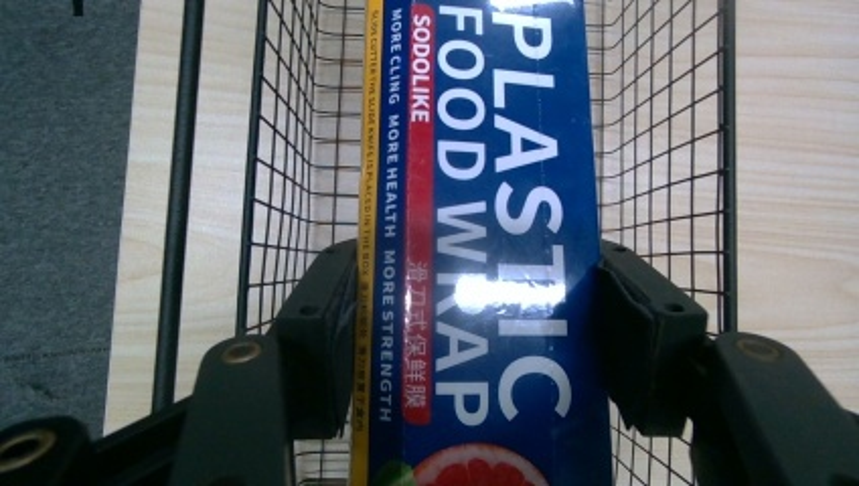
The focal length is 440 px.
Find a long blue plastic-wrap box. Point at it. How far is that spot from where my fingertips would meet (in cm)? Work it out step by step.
Where the fingertips would meet: pixel (469, 268), depth ≈ 11.2 cm
Long blue plastic-wrap box: pixel (487, 244), depth ≈ 7.6 cm
Ahead = object depth - fingertip depth = 7.6 - 11.2 = -3.6 cm
Right of the fingertips ≈ 0.0 cm
Down from the fingertips ≈ -0.6 cm
Total distance = sqrt(ahead^2 + right^2 + down^2) = sqrt((-3.6)^2 + 0.0^2 + (-0.6)^2) = 3.6 cm
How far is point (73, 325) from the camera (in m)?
0.790
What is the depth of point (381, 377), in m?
0.071
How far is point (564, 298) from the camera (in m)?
0.076
